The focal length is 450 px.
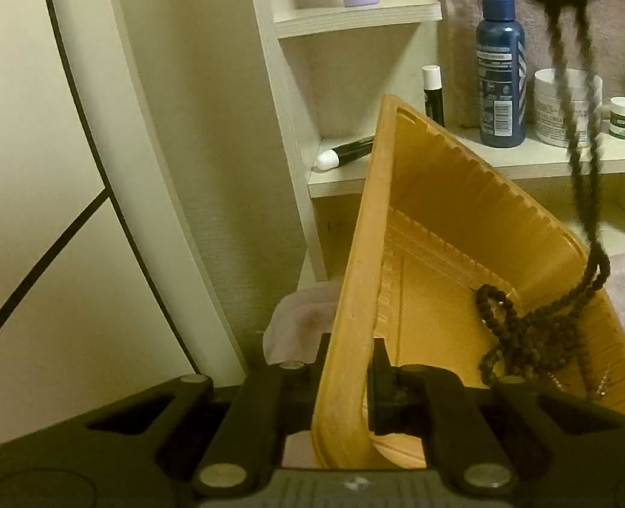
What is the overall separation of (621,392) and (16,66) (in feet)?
1.733

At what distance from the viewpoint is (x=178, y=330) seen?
565mm

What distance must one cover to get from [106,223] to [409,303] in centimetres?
34.5

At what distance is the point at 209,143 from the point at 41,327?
25.6cm

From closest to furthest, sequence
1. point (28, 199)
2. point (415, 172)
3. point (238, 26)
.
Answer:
1. point (415, 172)
2. point (28, 199)
3. point (238, 26)

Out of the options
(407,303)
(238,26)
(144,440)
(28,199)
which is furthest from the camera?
(238,26)

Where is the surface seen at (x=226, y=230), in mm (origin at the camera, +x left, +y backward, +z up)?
(102, -533, 27)

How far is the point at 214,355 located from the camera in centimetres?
58.7

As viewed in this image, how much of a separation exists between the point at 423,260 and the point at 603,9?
0.295 metres

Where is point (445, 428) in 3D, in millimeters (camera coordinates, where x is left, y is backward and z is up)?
(-23, -73, -31)

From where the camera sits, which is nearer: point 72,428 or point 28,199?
point 72,428

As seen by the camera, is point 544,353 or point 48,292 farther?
point 48,292

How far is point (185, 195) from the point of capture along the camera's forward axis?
1.675 ft

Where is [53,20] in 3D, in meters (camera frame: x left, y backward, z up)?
(0.266, -0.359, 0.227)

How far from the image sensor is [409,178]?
311mm

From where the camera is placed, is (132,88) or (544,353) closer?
(544,353)

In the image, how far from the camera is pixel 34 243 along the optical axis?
1.186ft

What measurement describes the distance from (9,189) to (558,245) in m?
0.466

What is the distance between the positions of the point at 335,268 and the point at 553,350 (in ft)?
0.698

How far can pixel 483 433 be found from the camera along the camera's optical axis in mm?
71

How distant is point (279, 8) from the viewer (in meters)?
0.315

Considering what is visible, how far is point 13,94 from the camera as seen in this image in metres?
0.326

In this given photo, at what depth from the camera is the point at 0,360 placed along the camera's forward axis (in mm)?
312
